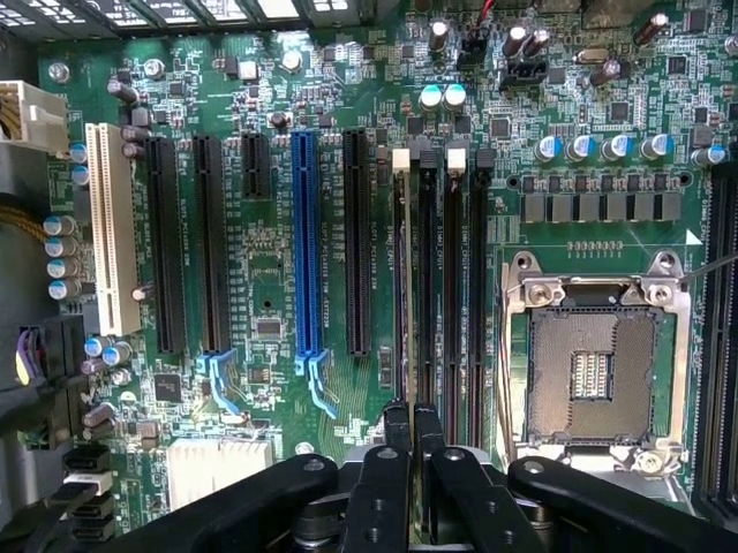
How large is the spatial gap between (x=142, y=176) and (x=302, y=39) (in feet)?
0.29

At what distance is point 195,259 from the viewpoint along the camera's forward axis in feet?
0.63

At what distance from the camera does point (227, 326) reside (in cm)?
19.4

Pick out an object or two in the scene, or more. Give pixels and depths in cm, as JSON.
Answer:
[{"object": "open processor socket", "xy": [594, 363], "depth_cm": 18.5}, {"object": "ram", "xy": [403, 289], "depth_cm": 18.8}]

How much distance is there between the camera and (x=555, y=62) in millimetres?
175

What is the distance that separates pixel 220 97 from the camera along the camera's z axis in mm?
186

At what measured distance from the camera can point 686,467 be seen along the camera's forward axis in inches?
7.37

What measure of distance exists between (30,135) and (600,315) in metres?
0.23

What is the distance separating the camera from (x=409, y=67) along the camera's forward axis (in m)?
0.18

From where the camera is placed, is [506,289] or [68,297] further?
[68,297]

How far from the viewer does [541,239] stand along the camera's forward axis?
0.18m

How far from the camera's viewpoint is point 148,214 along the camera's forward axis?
7.39 inches

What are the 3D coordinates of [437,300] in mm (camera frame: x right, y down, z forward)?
(28, 8, 186)

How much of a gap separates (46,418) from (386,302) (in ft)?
0.47

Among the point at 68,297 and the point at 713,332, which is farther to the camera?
the point at 68,297

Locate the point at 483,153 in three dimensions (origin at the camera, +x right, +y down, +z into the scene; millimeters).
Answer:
(42, -46, 164)

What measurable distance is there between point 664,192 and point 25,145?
0.25 m
